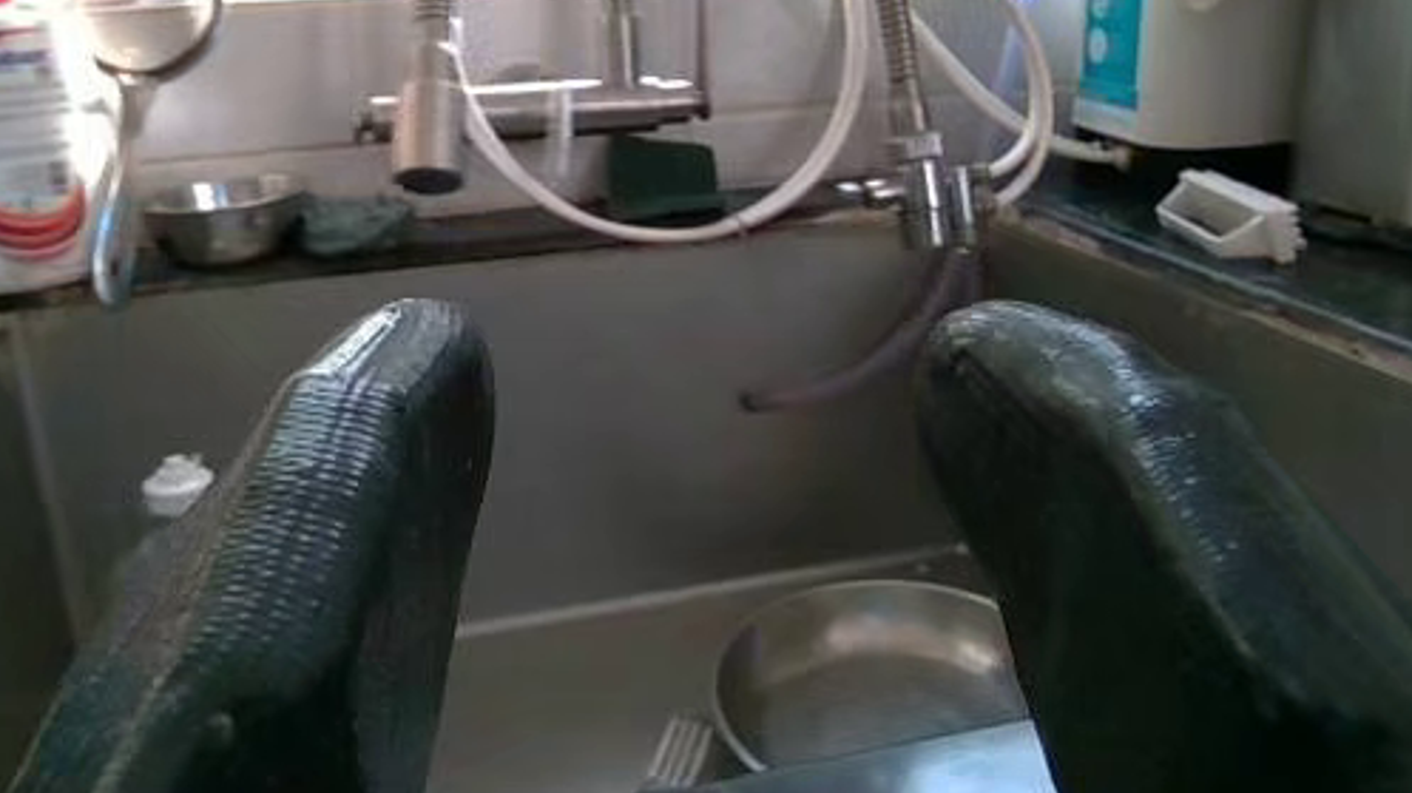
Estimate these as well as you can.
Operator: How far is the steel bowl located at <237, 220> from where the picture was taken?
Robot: Approximately 22.1 in.
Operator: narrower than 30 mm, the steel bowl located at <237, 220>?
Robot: No.
